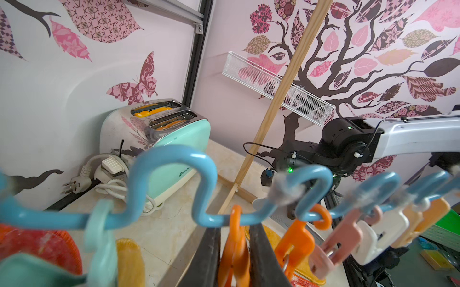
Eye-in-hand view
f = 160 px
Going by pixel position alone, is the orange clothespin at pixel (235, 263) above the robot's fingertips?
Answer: no
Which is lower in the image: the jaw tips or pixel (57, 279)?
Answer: pixel (57, 279)
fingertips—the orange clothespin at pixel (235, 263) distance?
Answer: 0.02 meters
